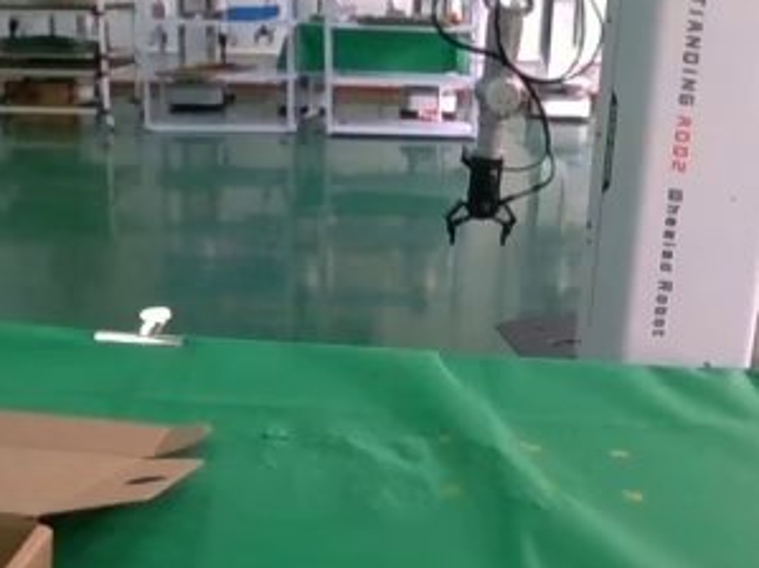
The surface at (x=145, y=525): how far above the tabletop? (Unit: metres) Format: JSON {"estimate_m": 0.000}
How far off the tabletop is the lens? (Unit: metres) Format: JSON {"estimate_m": 0.298}
